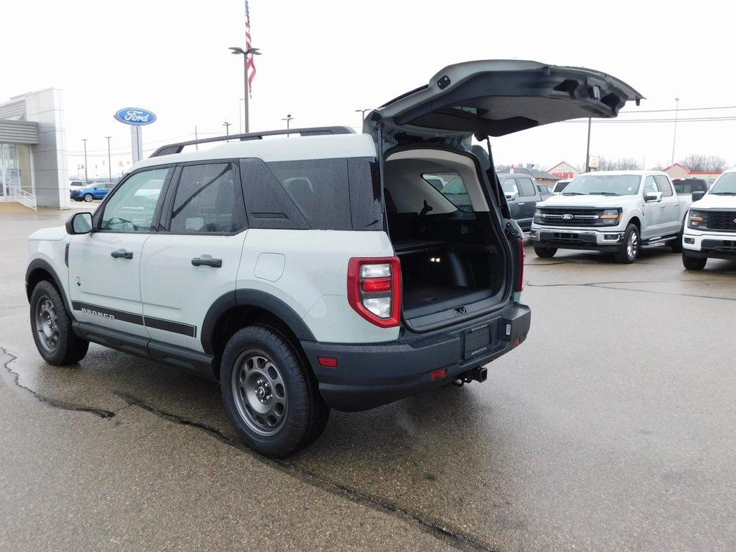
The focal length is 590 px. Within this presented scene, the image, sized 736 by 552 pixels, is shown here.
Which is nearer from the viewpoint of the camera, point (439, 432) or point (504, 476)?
point (504, 476)

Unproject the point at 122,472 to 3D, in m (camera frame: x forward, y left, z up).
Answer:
(3.41, 1.42, -1.13)

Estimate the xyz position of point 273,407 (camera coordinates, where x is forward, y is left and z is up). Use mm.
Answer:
(3598, 577, -798)

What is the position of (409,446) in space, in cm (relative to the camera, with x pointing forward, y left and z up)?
(378, -26, -109)

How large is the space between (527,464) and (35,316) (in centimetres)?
462

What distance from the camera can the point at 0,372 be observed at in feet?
17.3

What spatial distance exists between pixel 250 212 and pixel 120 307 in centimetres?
155

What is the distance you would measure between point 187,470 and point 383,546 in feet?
4.37

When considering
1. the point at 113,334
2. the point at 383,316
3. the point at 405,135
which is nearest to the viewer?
the point at 383,316

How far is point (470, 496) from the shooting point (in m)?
3.17

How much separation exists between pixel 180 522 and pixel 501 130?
10.5 feet

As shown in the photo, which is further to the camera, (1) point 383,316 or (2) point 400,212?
(2) point 400,212

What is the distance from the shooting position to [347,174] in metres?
3.31

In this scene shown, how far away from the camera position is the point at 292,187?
11.5ft

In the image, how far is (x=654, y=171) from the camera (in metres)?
14.1

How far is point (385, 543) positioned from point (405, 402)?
184cm

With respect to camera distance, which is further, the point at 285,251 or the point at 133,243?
the point at 133,243

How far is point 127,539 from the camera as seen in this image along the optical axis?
279 cm

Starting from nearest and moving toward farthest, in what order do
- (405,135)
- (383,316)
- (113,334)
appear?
(383,316), (405,135), (113,334)

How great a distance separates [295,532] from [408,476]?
80 centimetres

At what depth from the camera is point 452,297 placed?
160 inches

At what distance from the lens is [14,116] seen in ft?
119

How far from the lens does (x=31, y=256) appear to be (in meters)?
5.46
